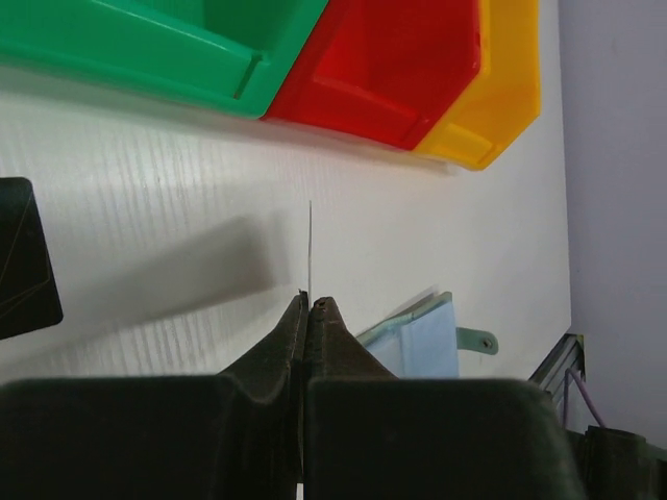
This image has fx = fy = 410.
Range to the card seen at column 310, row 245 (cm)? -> 24.4 cm, roughly.
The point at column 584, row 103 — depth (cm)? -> I'd say 67.9 cm.
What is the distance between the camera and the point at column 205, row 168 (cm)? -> It's roughly 19.4 cm from the lens.
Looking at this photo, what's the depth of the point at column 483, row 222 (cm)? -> The camera is 43.4 cm from the point at column 483, row 222.
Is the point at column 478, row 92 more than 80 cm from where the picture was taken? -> No
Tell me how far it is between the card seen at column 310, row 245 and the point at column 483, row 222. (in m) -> Approximately 0.257 m.
